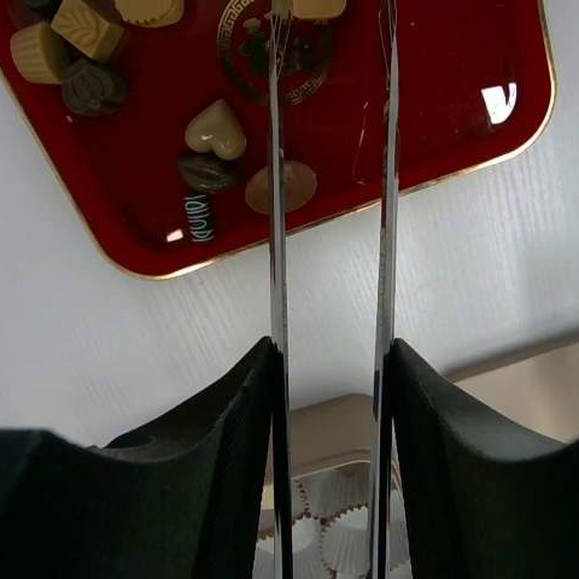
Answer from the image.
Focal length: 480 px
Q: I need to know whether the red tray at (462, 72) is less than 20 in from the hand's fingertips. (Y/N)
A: Y
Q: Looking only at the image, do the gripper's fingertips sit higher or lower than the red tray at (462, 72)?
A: lower
